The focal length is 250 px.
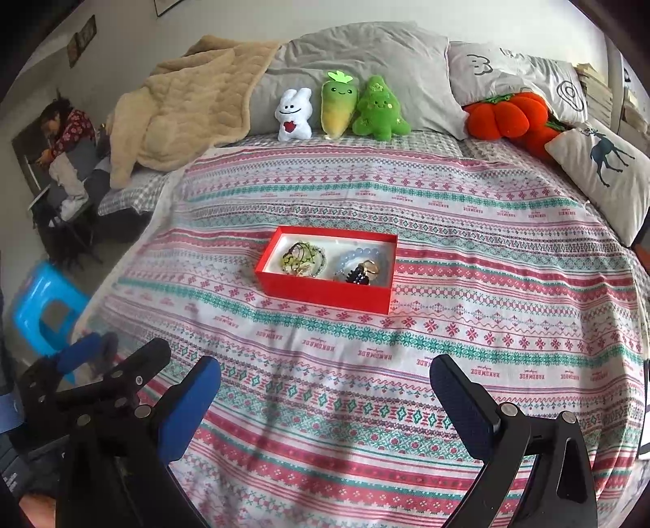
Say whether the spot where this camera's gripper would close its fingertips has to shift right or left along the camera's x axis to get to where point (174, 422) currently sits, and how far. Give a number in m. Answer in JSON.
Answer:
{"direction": "left", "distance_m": 0.052}

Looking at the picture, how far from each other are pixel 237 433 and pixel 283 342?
0.449 feet

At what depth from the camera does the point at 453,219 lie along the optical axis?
421 mm

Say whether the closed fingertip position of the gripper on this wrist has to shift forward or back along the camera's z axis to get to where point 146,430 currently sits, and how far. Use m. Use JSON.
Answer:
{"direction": "back", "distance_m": 0.075}

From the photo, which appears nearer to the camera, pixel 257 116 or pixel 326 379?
pixel 326 379

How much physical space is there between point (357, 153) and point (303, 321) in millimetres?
423

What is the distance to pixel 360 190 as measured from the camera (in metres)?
0.482

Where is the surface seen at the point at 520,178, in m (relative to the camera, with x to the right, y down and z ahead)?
(0.413, -0.226, 0.379)

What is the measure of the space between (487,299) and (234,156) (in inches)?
28.03

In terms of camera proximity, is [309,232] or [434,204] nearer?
[309,232]

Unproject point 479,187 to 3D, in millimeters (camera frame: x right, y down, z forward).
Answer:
(325, -208, 434)

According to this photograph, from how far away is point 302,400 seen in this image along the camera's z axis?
0.867ft

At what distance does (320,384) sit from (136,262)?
54.5 cm

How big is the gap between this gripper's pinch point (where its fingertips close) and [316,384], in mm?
171

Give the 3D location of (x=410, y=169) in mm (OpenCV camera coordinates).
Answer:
(184, -251, 486)

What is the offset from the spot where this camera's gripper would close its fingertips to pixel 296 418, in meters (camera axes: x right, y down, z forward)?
(-0.034, 0.111, 0.119)

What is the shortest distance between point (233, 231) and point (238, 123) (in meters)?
0.574

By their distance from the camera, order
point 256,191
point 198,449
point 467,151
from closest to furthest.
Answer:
point 198,449 → point 256,191 → point 467,151

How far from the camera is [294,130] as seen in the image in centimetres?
68.0

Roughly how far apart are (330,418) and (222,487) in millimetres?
160

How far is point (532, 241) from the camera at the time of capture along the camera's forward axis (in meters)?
0.349

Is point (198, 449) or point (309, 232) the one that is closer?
point (198, 449)

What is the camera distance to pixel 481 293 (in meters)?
0.316

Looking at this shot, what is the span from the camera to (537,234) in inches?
13.64

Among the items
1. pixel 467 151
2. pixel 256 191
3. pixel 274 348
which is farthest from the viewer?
pixel 467 151

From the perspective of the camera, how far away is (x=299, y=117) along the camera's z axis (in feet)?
2.162

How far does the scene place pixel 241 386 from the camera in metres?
0.283
